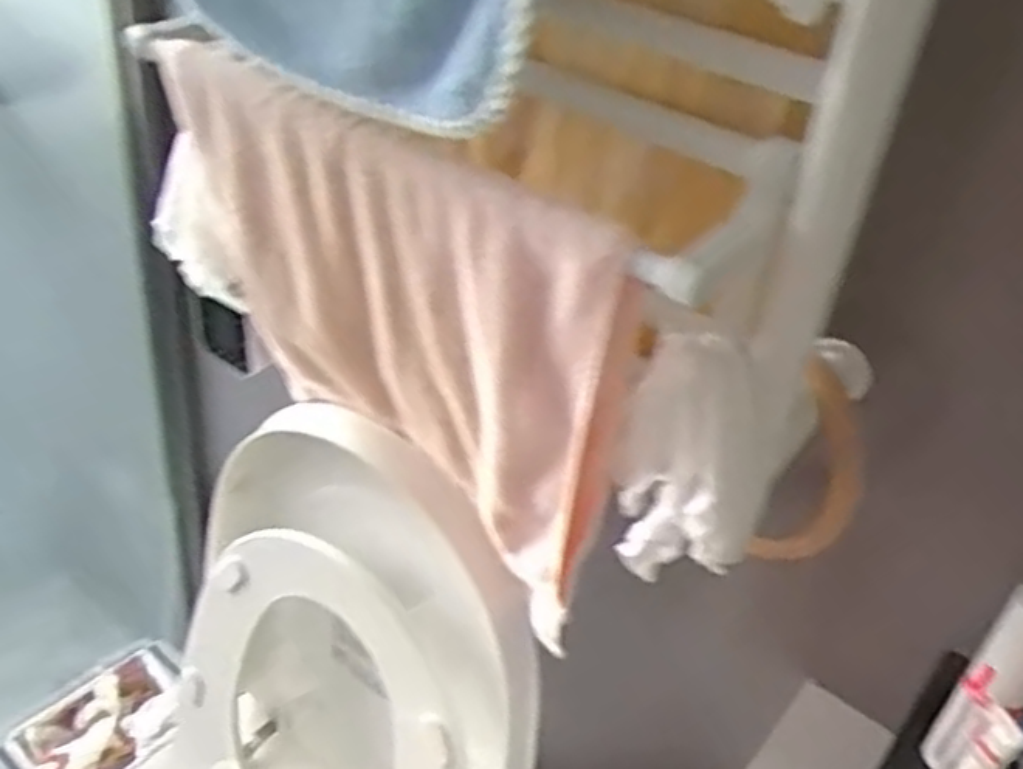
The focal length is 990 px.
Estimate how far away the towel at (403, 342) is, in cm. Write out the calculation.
Opposite edges: (158, 41), (606, 493)
Real size ≈ 41.0 cm
Size in pixels = √((606 - 158)² + (493 - 41)²) = 636 px
Depth = focal length × real size / size in pixels = 990 × 41.0 / 636 = 63.8 cm
